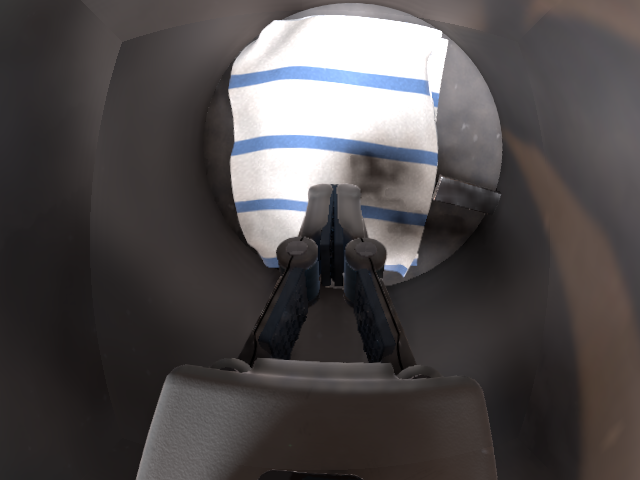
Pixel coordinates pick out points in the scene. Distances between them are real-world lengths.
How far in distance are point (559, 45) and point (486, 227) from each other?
6.37 inches

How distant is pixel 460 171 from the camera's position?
0.200 m

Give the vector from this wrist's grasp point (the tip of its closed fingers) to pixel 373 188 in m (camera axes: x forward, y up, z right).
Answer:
(0.076, 0.029, 0.033)

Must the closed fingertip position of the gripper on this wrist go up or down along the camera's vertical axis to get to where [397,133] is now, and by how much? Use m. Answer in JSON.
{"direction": "up", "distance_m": 0.065}

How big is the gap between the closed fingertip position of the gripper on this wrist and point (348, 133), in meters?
0.086

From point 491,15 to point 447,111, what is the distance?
0.304 ft

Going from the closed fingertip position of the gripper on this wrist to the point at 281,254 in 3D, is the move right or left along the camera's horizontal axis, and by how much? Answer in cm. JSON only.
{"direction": "left", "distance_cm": 2.0}

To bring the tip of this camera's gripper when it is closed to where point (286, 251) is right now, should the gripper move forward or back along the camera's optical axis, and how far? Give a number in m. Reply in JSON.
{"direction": "back", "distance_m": 0.035}

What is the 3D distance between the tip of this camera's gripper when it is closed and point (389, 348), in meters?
0.074

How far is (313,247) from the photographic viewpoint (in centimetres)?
10.3

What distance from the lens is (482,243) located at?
0.207m

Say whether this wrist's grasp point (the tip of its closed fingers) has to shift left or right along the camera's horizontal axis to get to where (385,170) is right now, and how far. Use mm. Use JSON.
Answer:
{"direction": "right", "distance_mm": 41}

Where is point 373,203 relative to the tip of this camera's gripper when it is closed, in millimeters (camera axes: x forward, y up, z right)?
(82, 19, 34)

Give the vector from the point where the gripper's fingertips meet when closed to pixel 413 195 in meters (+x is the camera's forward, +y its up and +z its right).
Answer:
(0.075, 0.024, 0.064)

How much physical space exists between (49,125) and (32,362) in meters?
0.086

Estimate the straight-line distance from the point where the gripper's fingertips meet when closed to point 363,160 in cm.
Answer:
8.4

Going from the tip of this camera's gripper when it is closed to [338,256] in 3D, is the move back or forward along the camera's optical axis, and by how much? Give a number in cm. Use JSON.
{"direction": "back", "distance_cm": 2.7}

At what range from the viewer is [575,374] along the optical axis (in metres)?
0.090

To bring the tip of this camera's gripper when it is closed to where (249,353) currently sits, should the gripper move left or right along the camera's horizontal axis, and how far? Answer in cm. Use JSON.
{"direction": "left", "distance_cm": 2.7}

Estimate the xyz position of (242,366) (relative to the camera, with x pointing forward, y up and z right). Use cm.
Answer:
(6.9, -3.3, -2.0)
